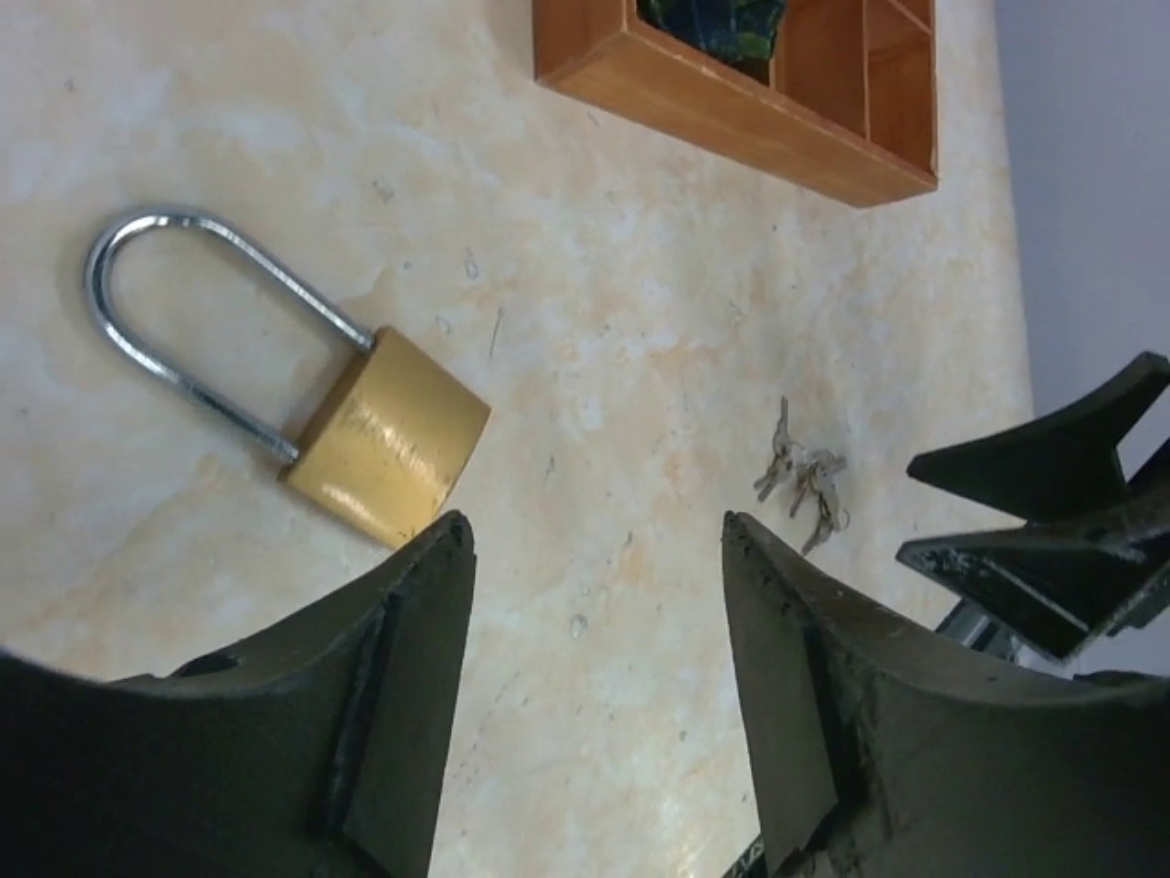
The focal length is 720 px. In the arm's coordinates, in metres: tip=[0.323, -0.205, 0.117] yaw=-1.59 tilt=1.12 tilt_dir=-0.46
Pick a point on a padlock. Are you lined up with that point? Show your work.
Padlock: pixel (379, 456)
Going straight down, the gripper lands at: (385, 520)
Offset right in the image ≈ -0.010 m
Offset up in the image ≈ 0.019 m
Image right, in the arm's axes = (cos(yaw), sin(yaw)) = (cos(-1.59), sin(-1.59)) = (-0.019, -1.000)
Image up, in the arm's axes = (-sin(yaw), cos(yaw)) = (1.000, -0.019)
Move = offset right · image right + offset up · image up = -0.010 · (-0.019, -1.000) + 0.019 · (1.000, -0.019) = (0.019, 0.010) m
New position = tip + move = (0.323, -0.205) + (0.019, 0.010) = (0.342, -0.195) m
Length of the move = √(0.019² + 0.010²) = 0.021 m
Lined up (within 0.02 m)? 0.021 ≥ 0.02, so no
